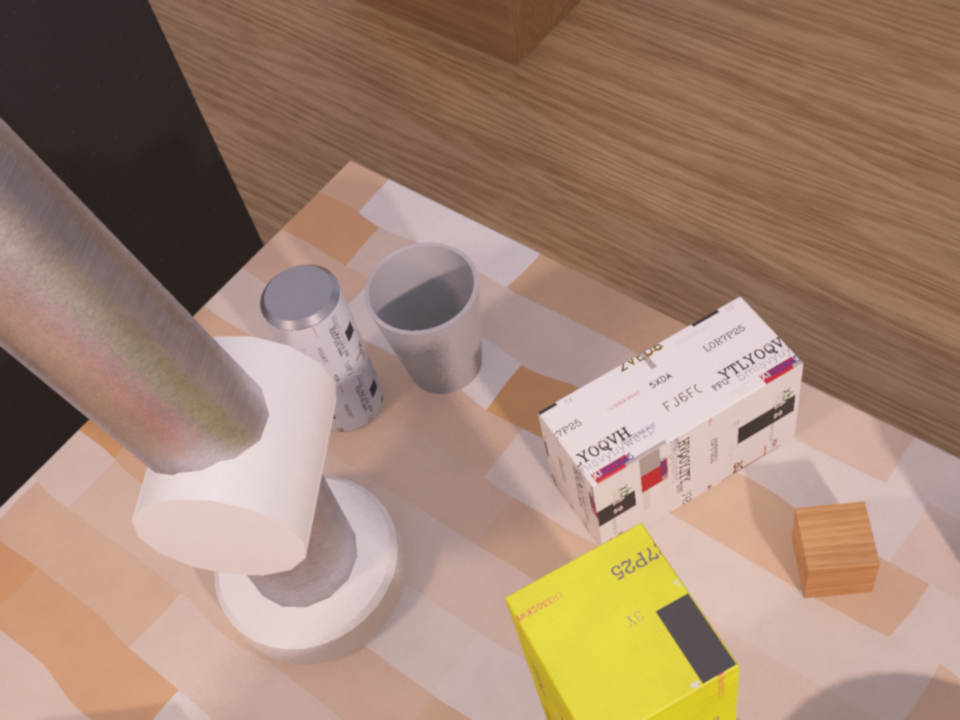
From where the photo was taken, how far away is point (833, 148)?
6.305 ft

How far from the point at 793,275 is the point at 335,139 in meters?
0.844

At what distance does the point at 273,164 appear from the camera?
2104mm

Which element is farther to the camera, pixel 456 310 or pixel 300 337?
pixel 456 310

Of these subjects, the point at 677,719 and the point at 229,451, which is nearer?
the point at 677,719

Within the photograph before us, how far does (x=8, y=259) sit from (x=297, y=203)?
5.190 feet

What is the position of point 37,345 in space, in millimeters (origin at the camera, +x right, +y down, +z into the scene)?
(-193, -6, 516)

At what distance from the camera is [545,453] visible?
81.9 centimetres

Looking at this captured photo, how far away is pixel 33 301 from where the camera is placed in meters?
0.498

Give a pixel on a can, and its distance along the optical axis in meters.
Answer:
(326, 337), 0.762 meters

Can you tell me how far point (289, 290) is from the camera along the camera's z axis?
2.499ft

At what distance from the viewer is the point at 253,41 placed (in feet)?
7.571

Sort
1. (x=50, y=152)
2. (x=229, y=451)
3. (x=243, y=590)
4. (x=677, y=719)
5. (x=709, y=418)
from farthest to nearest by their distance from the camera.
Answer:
(x=50, y=152) > (x=243, y=590) > (x=709, y=418) > (x=229, y=451) > (x=677, y=719)

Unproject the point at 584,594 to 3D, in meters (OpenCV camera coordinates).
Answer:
(0.047, 0.106, 0.536)

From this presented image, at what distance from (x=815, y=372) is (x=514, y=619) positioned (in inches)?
48.69

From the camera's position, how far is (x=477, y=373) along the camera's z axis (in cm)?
86.4

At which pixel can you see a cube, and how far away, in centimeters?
(835,549), 70.3 centimeters

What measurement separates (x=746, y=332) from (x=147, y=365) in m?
0.374

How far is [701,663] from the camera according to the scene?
51.0cm
